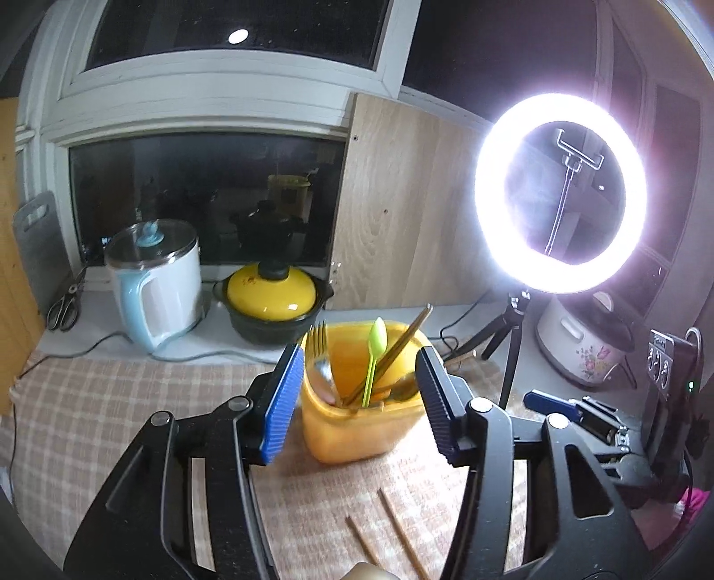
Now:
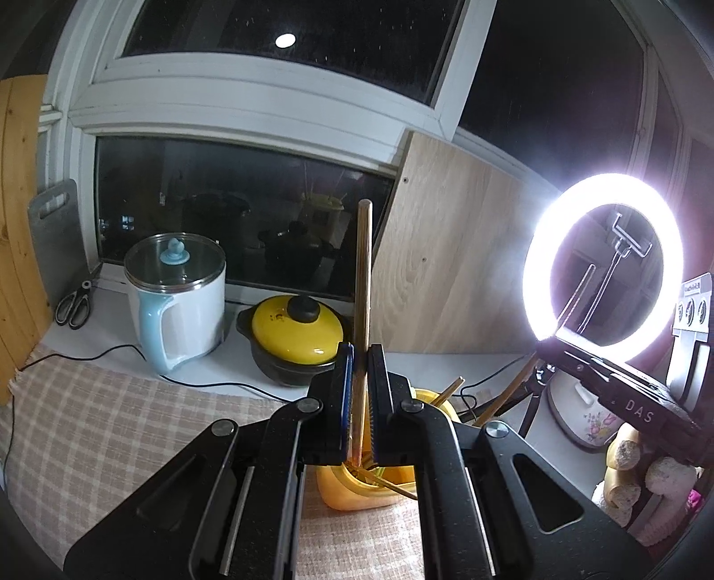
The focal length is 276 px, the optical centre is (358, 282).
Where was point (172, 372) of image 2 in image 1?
[159, 350]
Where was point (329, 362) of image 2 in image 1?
[304, 315]
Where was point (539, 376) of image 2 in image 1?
[514, 304]
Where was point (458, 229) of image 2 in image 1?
[415, 179]
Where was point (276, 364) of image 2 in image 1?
[254, 326]
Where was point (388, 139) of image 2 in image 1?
[335, 104]
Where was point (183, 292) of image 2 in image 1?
[159, 266]
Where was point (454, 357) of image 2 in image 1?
[435, 307]
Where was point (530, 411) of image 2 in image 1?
[513, 345]
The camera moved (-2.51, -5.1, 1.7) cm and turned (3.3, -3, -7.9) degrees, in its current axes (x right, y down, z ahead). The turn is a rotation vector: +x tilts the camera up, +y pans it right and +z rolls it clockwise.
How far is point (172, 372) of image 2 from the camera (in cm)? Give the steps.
In image 1: (159, 350)
Lens distortion: too large to triangulate
Depth by eye ≈ 32.9 cm
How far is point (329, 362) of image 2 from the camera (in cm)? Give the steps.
In image 1: (304, 315)
Lens distortion: small
Corrected for the turn = (304, 315) rotated by (-3.3, 3, 7.9) degrees = (313, 324)
Disparity in y = 324 - 362 = -38 px
Pixels from centre = 324 - 282 = 42 px
Depth = (focal length * move down - pixels from centre * move ahead) / disparity = (276 * (-5.1) - 42 * 1.7) / (-38) = (-1407.6 - 71.4) / (-38) = -1479 / (-38) = 38.9 cm
